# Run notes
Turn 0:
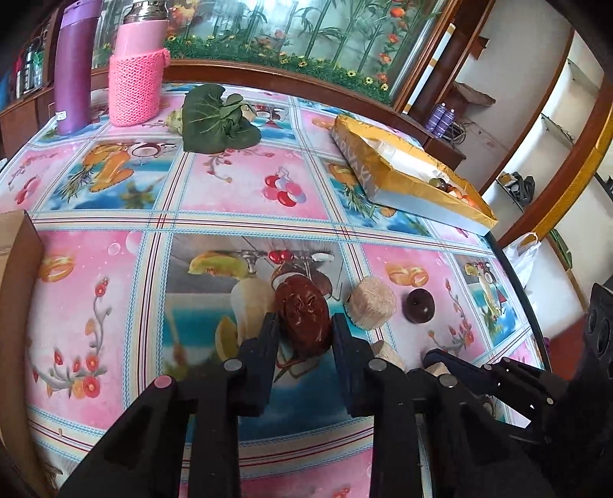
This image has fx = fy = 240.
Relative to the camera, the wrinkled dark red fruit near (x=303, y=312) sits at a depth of 12 cm.
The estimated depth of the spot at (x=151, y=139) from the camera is 20 cm.
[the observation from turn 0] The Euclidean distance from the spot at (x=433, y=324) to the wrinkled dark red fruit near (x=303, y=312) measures 13 cm.
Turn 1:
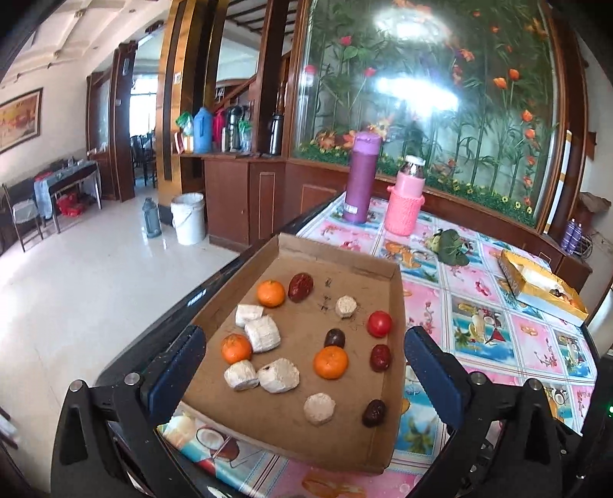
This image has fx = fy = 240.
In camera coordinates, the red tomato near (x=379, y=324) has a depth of 26 cm.
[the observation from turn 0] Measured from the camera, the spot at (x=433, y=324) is 17 cm away.
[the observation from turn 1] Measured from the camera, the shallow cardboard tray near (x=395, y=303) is 30 cm away.
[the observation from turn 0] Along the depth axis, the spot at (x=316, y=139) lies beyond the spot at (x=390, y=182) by 10 cm.
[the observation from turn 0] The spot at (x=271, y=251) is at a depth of 16 cm.
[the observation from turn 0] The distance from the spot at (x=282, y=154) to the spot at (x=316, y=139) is 9 cm.
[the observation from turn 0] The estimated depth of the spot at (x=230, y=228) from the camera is 16 cm.
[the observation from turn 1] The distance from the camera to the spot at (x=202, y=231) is 185 cm.
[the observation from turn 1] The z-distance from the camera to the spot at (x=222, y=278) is 34 cm.
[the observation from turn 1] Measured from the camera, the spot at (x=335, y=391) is 20 cm away.
